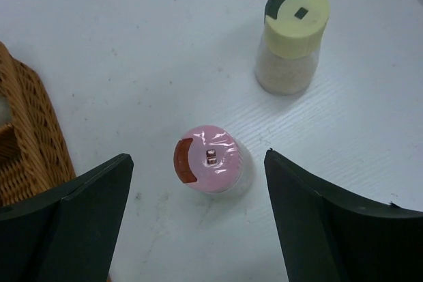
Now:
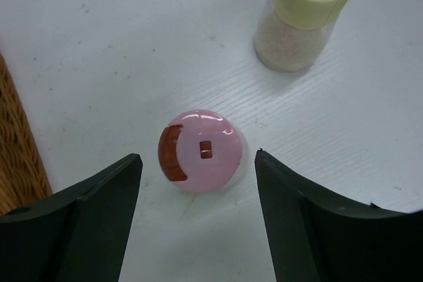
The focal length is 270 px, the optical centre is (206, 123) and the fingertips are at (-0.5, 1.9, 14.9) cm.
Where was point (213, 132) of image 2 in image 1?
[217, 142]
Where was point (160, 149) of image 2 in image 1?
[175, 159]
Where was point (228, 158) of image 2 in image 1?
[230, 163]
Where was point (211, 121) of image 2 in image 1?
[216, 134]
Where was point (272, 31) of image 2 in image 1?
[268, 61]
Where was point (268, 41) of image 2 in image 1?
[266, 70]
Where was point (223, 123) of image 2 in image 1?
[225, 136]
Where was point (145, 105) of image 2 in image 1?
[164, 129]
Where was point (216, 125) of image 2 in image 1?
[220, 137]
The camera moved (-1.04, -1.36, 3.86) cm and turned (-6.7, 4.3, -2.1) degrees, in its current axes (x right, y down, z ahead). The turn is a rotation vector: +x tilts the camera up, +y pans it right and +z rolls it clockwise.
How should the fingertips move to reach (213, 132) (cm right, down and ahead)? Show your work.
Same point in image 1: (217, 142)
Lens distortion: small
Corrected for the turn = (217, 142) rotated by (6.7, -4.3, 2.1) degrees = (197, 110)
Parallax in y = 110 - 132 = -22 px
Pixels from centre = 110 - 123 = -13 px
Depth = (focal length · move down - pixels from centre · move ahead) / parallax = (270 · (-1.36) - (-13) · 3.86) / (-22) = (-367.2 - (-50.18)) / (-22) = -317.02 / (-22) = 14.4 cm
Right of the camera = (x - centre x) · depth / focal length = (213 - 206) · 14.4 / 270 = 0.4 cm
Down from the camera = (y - centre y) · depth / focal length = (132 - 123) · 14.4 / 270 = 0.5 cm
Offset = (right, down, depth) - fingertips = (0.4, 0.5, 14.4) - (-0.5, 1.9, 14.9) = (0.9, -1.4, -0.5) cm
Is that point where the fingertips would close? maybe
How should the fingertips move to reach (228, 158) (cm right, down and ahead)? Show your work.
Same point in image 1: (230, 163)
Lens distortion: small
Corrected for the turn = (230, 163) rotated by (6.7, -4.3, 2.1) degrees = (209, 132)
Parallax in y = 132 - 158 = -26 px
Pixels from centre = 132 - 123 = 9 px
Depth = (focal length · move down - pixels from centre · move ahead) / parallax = (270 · (-1.36) - 9 · 3.86) / (-26) = (-367.2 - 34.74) / (-26) = -401.94 / (-26) = 15.5 cm
Right of the camera = (x - centre x) · depth / focal length = (228 - 206) · 15.5 / 270 = 1.3 cm
Down from the camera = (y - centre y) · depth / focal length = (158 - 123) · 15.5 / 270 = 2.0 cm
Offset = (right, down, depth) - fingertips = (1.3, 2.0, 15.5) - (-0.5, 1.9, 14.9) = (1.8, 0.1, 0.6) cm
Is that point where the fingertips would close? yes
